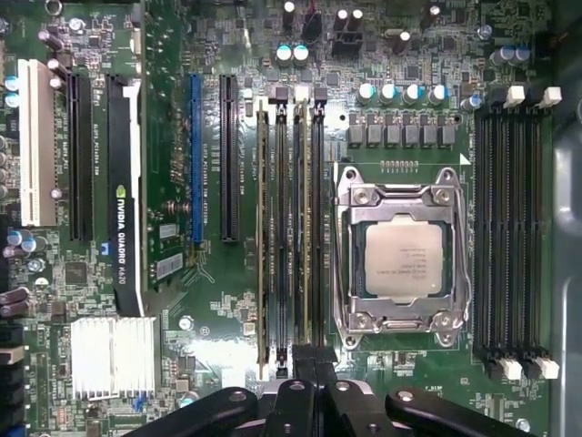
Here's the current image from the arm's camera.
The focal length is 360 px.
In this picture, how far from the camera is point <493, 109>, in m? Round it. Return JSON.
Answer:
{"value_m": 0.19}
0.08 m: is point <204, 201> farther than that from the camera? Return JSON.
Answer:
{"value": true}
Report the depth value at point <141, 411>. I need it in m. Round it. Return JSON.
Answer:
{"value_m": 0.20}
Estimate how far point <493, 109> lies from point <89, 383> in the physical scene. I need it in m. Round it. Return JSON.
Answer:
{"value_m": 0.26}
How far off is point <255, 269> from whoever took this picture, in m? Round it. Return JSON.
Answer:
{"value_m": 0.20}
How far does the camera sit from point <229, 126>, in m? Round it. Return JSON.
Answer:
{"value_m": 0.20}
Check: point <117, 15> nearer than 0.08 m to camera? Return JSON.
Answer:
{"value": false}
